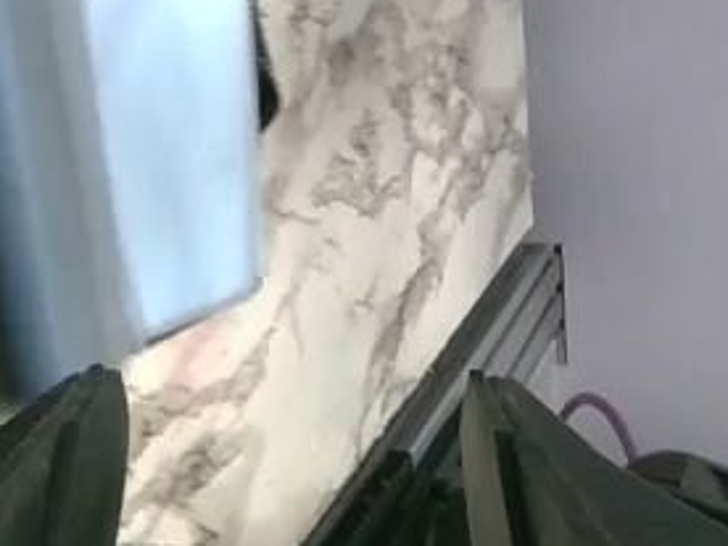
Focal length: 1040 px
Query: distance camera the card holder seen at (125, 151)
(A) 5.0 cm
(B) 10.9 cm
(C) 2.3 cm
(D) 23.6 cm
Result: D
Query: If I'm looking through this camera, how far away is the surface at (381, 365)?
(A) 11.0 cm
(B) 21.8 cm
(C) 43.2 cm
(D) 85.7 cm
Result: C
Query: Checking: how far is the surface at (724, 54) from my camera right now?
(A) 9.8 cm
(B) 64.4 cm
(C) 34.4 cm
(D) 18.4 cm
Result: B
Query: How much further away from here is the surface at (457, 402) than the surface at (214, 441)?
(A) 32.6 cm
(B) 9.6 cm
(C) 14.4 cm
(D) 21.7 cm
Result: D
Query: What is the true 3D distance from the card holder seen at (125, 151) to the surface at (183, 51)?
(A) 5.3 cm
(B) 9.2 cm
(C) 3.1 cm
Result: C
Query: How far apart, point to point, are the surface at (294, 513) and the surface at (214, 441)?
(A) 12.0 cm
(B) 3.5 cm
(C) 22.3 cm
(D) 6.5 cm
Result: D
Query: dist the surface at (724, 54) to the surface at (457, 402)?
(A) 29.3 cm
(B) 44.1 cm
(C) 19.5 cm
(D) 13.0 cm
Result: A
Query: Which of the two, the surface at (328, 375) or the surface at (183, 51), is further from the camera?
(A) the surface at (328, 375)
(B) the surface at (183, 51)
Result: A
